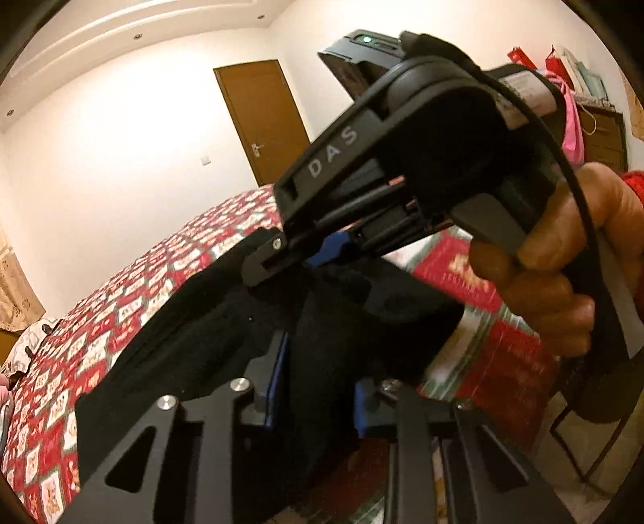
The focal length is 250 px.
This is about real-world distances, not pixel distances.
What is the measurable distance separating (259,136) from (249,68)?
3.102ft

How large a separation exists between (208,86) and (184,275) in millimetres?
2612

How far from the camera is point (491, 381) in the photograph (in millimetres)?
132

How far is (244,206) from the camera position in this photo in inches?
37.78

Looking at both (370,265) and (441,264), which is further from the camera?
(441,264)

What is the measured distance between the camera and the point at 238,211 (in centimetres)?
91.1

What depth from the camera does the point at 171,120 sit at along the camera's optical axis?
177.8 centimetres

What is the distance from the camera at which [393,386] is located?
0.078 metres

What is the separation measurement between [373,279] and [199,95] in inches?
110.77

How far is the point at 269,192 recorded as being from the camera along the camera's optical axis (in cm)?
100.1

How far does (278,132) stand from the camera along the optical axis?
2.527 meters

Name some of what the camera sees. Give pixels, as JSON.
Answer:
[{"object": "wooden cabinet", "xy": [604, 133]}, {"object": "red sleeve", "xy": [632, 181]}, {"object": "black tool marked DAS", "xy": [362, 194]}]

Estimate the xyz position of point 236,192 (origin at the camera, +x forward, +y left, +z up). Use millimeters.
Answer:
(2418, 833, 875)

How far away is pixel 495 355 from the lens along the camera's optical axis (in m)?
0.148

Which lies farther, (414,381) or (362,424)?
(414,381)

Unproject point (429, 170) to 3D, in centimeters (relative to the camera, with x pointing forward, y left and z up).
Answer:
(6.7, -3.6, 3.3)

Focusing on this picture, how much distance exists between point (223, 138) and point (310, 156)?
8.848 feet

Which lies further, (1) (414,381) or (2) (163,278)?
(2) (163,278)
